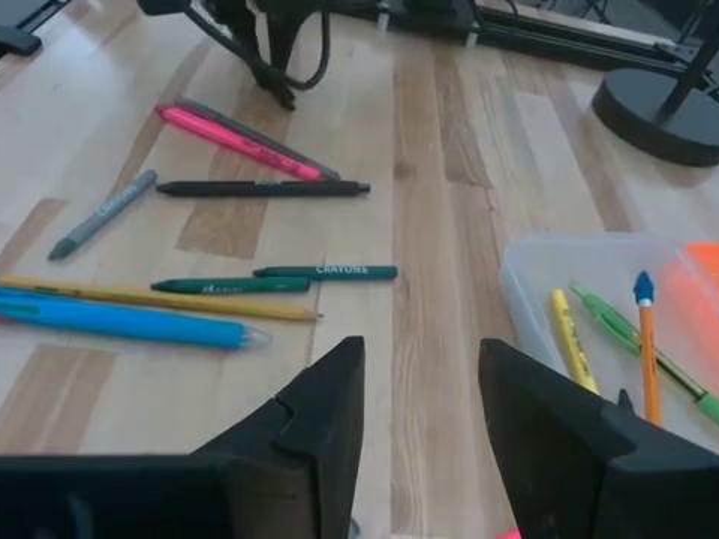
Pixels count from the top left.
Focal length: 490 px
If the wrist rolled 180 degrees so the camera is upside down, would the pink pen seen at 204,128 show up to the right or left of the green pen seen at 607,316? right
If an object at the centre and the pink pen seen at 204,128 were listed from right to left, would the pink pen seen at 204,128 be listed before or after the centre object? after
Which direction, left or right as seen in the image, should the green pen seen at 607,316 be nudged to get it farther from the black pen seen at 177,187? right
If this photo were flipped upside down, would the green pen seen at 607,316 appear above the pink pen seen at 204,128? yes
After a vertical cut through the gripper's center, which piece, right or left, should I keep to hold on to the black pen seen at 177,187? left
